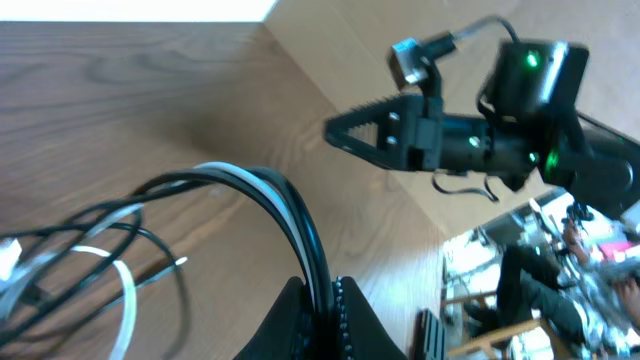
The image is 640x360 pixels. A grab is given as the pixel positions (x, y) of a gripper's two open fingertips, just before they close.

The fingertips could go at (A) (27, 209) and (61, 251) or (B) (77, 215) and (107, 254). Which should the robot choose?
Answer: B

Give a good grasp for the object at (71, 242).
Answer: [[55, 246], [112, 229]]

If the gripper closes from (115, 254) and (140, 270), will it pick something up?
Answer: No

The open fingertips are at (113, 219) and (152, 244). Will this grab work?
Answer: Yes

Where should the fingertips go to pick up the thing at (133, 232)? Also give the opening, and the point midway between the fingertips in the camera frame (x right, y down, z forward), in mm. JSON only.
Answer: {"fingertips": [[115, 229], [144, 243]], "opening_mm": 32, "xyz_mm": [-205, 60, 344]}

